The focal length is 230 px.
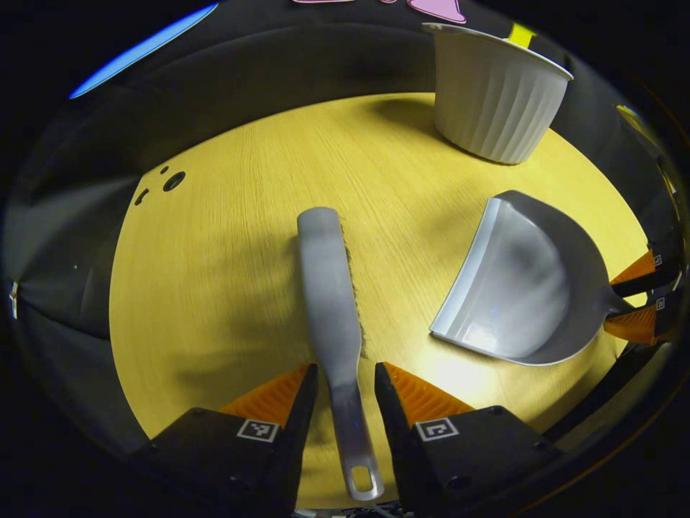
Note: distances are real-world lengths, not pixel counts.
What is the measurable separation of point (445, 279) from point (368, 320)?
0.08 metres

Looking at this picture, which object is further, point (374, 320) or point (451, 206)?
point (451, 206)

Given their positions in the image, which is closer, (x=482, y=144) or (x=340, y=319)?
(x=340, y=319)

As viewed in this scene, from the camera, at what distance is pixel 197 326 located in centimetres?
18.6

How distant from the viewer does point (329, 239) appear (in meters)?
0.16

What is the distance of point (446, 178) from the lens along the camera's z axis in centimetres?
25.9

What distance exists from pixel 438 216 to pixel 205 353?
0.28 m

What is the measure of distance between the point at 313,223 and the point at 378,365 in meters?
0.12

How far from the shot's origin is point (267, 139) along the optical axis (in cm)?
33.1

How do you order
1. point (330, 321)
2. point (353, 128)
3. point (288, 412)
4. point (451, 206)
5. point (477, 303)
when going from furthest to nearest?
point (353, 128) → point (451, 206) → point (477, 303) → point (330, 321) → point (288, 412)

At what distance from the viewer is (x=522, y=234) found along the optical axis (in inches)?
8.32

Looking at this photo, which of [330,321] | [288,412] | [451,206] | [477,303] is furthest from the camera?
[451,206]

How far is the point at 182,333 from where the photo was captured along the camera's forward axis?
0.18m

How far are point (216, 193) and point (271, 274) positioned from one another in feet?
0.57

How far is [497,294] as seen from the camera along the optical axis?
18.3cm

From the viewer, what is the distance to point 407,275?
20.0 cm

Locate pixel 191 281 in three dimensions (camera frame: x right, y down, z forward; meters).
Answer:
(-0.168, 0.027, 0.210)

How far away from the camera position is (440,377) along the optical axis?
0.505 feet

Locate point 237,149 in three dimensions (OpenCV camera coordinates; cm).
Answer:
(-18.5, -21.7, 32.5)

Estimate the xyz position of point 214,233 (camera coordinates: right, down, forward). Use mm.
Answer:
(-153, -35, 239)

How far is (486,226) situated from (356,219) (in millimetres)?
146

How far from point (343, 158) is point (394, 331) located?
251 mm

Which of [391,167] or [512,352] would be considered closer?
[512,352]
